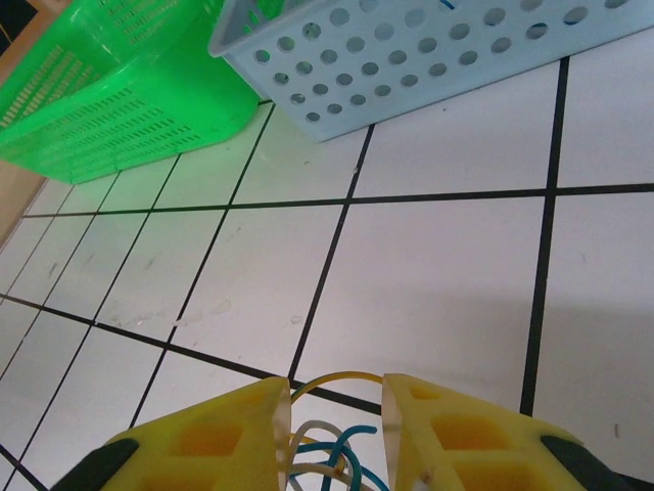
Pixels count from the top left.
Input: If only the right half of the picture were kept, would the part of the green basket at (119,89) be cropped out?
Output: yes
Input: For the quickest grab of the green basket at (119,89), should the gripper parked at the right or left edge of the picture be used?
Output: left
